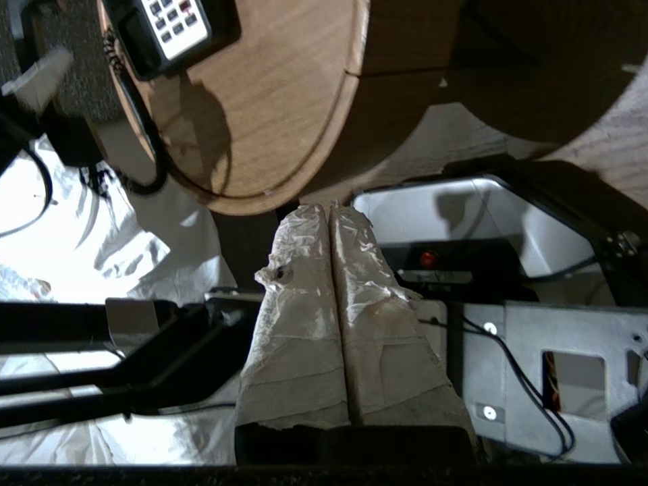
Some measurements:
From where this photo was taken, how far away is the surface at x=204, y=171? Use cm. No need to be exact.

49cm

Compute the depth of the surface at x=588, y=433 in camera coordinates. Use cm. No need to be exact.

44cm

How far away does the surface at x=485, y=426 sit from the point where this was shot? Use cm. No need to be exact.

50cm

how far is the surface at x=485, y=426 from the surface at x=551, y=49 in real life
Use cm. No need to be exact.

62cm

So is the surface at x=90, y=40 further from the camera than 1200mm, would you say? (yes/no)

no

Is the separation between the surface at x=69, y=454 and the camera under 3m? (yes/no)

yes

